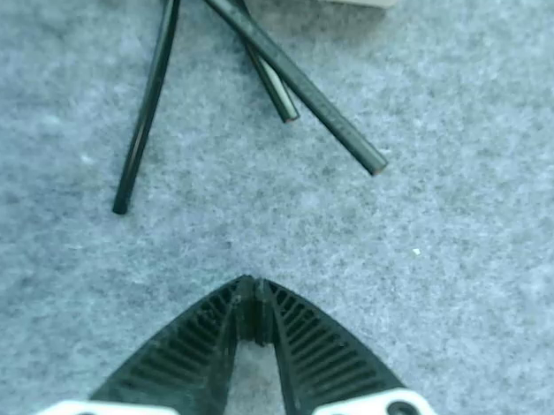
What's the range from the camera to point [254, 39] in centimetres? Reply in plain English. The z-distance from the camera to point [254, 39] is 10.5 centimetres.
What's the distance to point [402, 75] from the camera position in centimetres? Reply in plain English. Point [402, 75] has a depth from the camera of 12.5 centimetres.
Roughly how far is point [25, 270] from point [402, 75] in the actual scene in centimetres? Reply in plain English. The direct distance between point [25, 270] and point [402, 75] works out to 12.7 centimetres.
